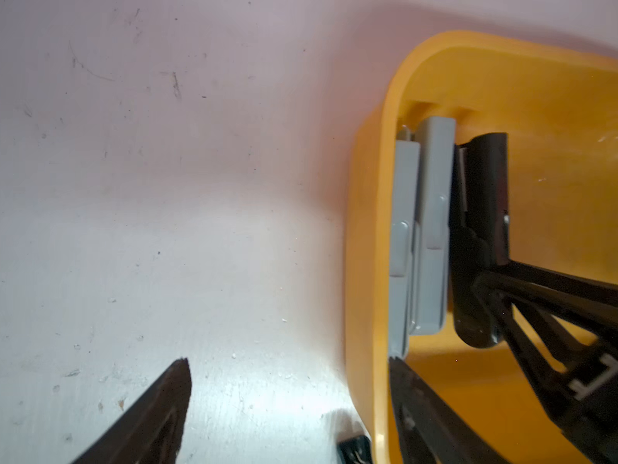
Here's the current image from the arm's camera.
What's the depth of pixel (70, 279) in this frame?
The camera is 15 cm from pixel (70, 279).
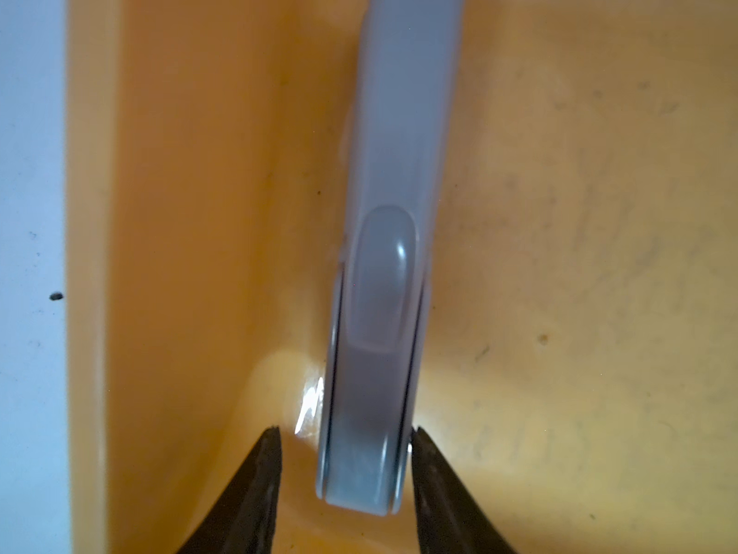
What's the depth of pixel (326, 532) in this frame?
The camera is 14 cm from pixel (326, 532).
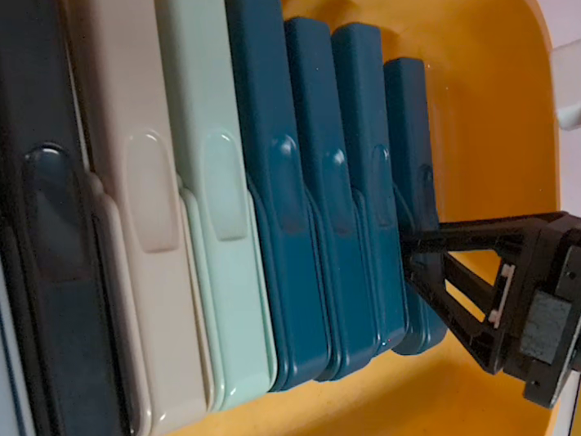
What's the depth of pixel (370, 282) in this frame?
The camera is 24 cm from pixel (370, 282).
